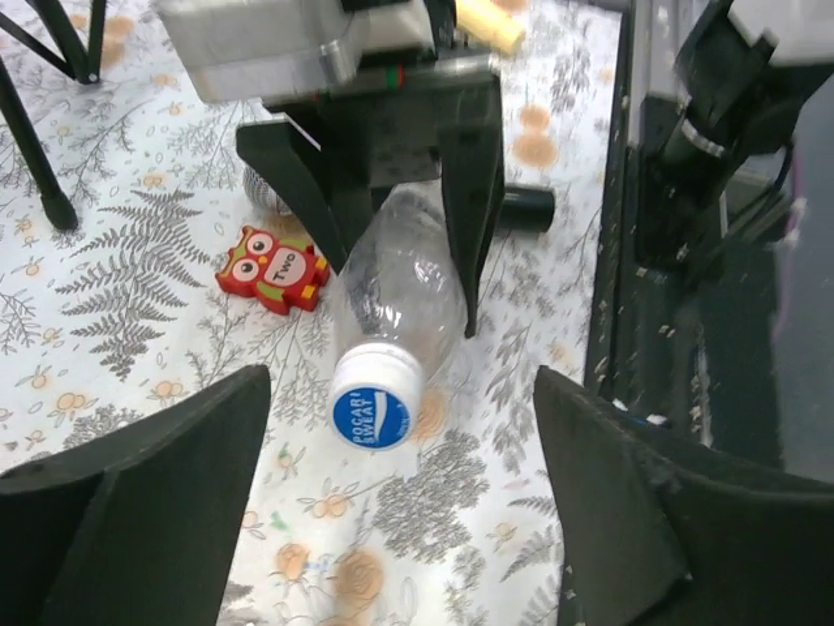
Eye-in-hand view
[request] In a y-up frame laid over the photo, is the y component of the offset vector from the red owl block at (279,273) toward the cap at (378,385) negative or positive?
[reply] Negative.
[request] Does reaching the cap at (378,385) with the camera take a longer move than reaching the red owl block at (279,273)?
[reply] No.
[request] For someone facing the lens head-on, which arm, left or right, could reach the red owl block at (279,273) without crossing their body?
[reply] Right.
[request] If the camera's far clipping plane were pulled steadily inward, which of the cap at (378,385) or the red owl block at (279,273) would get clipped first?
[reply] The red owl block.
